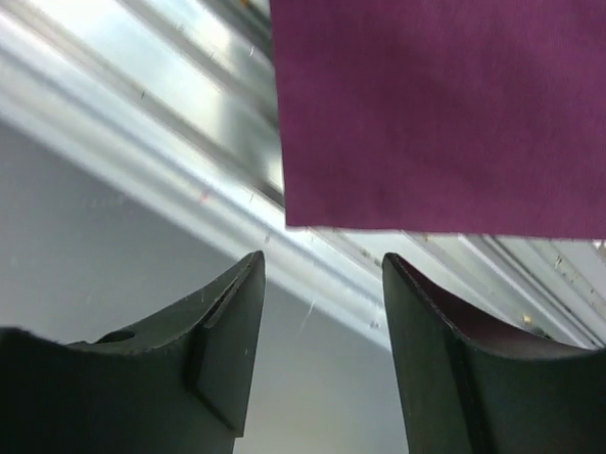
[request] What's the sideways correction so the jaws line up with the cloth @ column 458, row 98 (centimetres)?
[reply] right by 4.5 centimetres
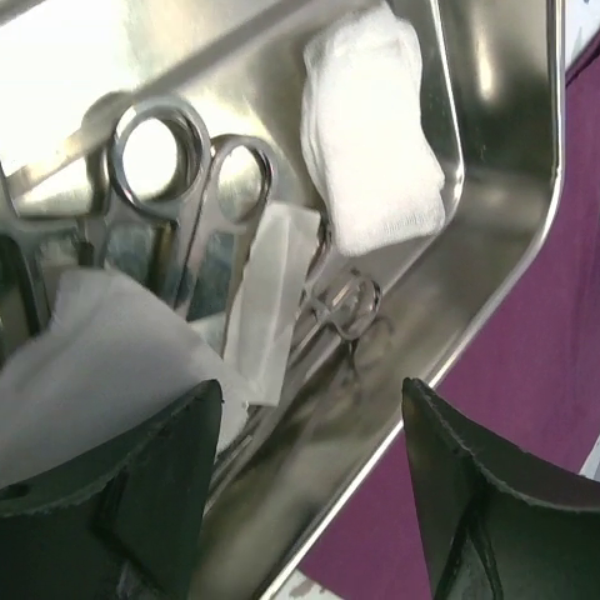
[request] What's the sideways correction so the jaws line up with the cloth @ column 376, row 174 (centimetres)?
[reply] right by 2.2 centimetres
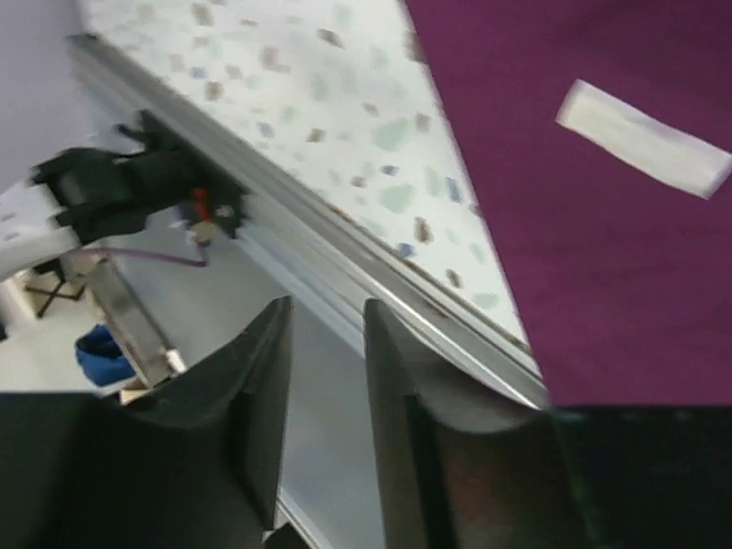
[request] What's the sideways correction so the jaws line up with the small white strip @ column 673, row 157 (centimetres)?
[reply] right by 14.9 centimetres
